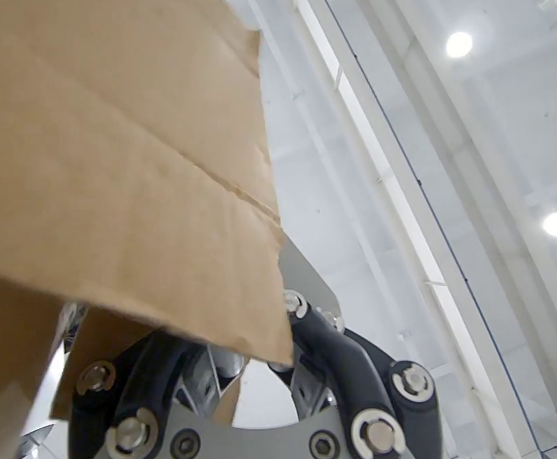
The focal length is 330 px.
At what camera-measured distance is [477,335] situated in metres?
4.283

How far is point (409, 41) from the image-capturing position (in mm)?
4505

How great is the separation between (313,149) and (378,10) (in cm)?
223.5

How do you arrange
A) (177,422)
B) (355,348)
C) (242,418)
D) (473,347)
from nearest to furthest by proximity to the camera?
1. (177,422)
2. (355,348)
3. (473,347)
4. (242,418)

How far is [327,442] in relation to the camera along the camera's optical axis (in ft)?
0.214

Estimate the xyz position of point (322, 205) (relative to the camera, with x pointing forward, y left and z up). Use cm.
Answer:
(560.9, -74.7, 41.0)

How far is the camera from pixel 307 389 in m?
0.088

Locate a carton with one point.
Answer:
(34, 121)

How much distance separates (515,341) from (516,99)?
3.355 metres

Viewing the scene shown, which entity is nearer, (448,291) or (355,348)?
(355,348)

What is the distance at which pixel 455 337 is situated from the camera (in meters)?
4.676

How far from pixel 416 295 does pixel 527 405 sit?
203.9 centimetres

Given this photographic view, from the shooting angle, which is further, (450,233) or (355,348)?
(450,233)

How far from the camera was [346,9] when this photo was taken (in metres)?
4.793

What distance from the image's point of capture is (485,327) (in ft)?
14.030

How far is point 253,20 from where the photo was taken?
19.218 feet

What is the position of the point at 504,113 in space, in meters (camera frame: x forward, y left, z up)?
(4.642, -3.177, 1.635)

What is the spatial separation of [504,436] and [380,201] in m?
3.521
